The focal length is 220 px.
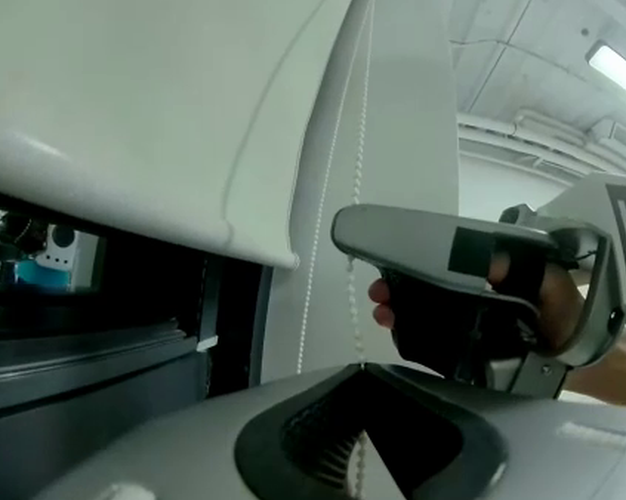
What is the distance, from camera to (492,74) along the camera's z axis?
1.13 m

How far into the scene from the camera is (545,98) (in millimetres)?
1041

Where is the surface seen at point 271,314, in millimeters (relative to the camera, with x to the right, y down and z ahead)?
(-54, 81, 282)

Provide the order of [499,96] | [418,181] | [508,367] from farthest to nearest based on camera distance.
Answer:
[499,96], [418,181], [508,367]

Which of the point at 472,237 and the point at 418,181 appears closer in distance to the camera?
the point at 472,237

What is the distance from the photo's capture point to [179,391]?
0.20m

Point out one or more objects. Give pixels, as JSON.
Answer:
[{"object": "bead chain", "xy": [354, 311]}]

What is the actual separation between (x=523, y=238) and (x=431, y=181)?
22.2 cm

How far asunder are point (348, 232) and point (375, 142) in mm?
243

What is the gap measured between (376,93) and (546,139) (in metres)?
2.20

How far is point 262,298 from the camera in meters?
0.27

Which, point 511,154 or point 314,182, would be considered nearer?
point 314,182

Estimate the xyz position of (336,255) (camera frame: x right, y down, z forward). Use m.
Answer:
(0.029, 0.006, 0.274)

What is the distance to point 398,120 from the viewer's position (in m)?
0.29

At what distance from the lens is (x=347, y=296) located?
0.862 ft

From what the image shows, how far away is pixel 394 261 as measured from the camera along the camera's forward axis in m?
0.09

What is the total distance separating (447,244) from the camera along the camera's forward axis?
7.9 cm

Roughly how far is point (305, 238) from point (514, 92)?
229.2 cm
